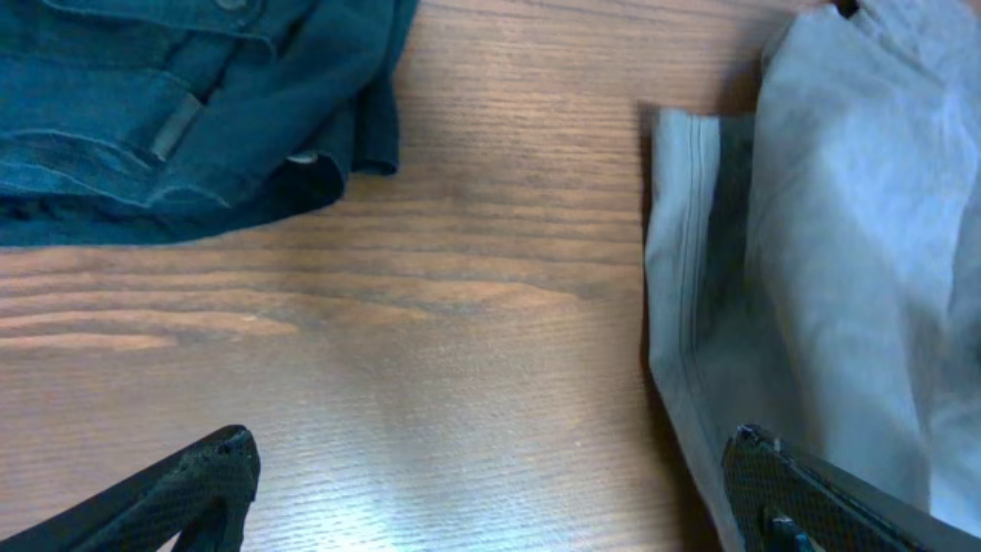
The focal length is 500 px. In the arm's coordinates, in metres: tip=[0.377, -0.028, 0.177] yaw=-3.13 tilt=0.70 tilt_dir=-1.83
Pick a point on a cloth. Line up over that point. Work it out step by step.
Cloth: pixel (200, 109)
Where the gripper would land: (417, 407)
Gap right in the image: about -0.104 m
Gap up in the image: about 0.127 m
Image right, in the arm's axes = (cos(yaw), sin(yaw)) = (cos(-3.13), sin(-3.13)) = (-1.000, -0.012)
Image up, in the arm's axes = (-sin(yaw), cos(yaw)) = (0.012, -1.000)
Move = gap right * image right + gap up * image up = -0.104 * (-1.000, -0.012) + 0.127 * (0.012, -1.000) = (0.106, -0.126) m
Goal = tip + move = (0.377, -0.028) + (0.106, -0.126) = (0.483, -0.154) m
Distance to move = sqrt(0.106^2 + (-0.126)^2) = 0.165 m
Lined up to begin with (within 0.02 m)? 0.165 >= 0.02, so no
